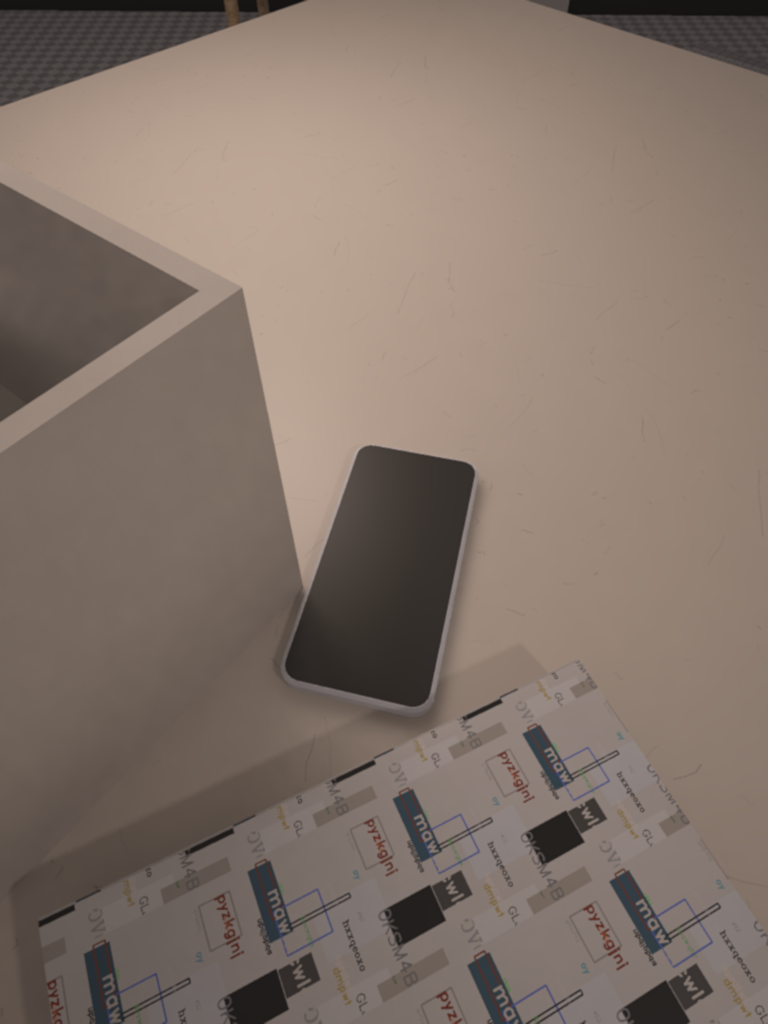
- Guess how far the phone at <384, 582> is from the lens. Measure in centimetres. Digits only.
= 31.5
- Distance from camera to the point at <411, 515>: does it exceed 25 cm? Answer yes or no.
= Yes
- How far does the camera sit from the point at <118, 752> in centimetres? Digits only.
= 25.9
